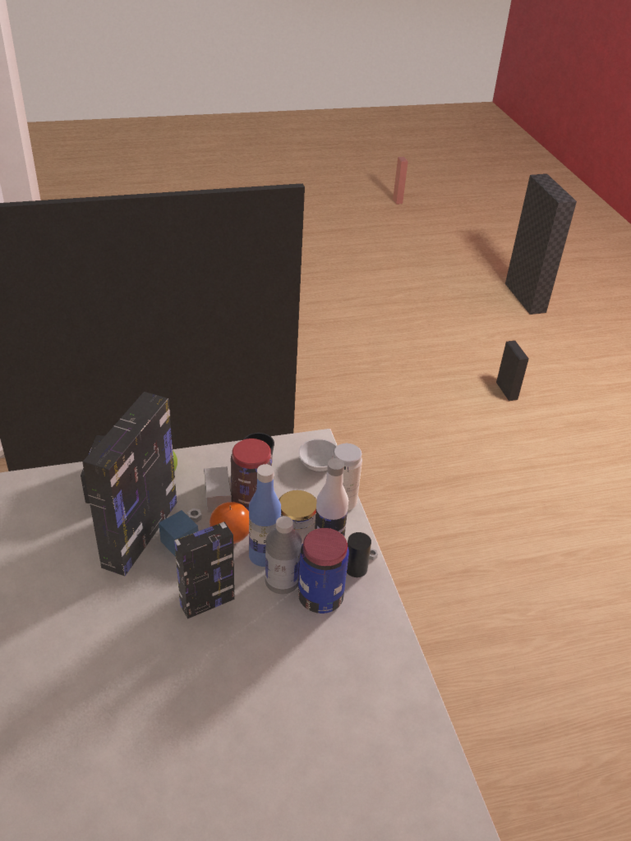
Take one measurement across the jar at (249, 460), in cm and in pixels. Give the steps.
Physical size ≈ 13.2 cm
Edges: (232, 496), (260, 440)
Apparent size = √((260 − 232)² + (496 − 440)²) = 63 px
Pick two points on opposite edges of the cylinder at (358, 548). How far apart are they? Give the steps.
Physical size ≈ 8.9 cm
Edges: (358, 577), (359, 532)
Apparent size = √((359 − 358)² + (577 − 532)²) = 45 px
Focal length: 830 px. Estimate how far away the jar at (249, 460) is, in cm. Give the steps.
Depth = focal length × physical size ÷ apparent size = 830 × 13.2 ÷ 63 = 173.9 cm
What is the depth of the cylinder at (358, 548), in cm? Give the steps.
Depth = focal length × physical size ÷ apparent size = 830 × 8.9 ÷ 45 = 164.2 cm
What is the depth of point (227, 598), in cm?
154.4
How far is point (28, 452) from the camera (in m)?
2.219
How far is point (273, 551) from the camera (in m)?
1.503
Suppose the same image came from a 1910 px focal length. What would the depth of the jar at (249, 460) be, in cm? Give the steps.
Depth = focal length × physical size ÷ apparent size = 1910 × 13.2 ÷ 63 = 400.2 cm
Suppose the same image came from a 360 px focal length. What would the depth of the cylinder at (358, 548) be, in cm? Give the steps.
Depth = focal length × physical size ÷ apparent size = 360 × 8.9 ÷ 45 = 71.2 cm
